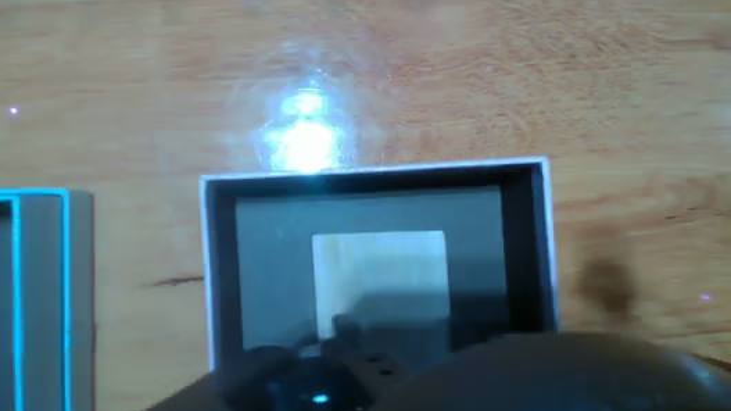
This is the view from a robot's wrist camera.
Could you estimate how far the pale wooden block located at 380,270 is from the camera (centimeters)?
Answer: 36.2
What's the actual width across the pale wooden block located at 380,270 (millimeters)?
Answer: 51
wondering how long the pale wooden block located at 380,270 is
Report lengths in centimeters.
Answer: 7.6
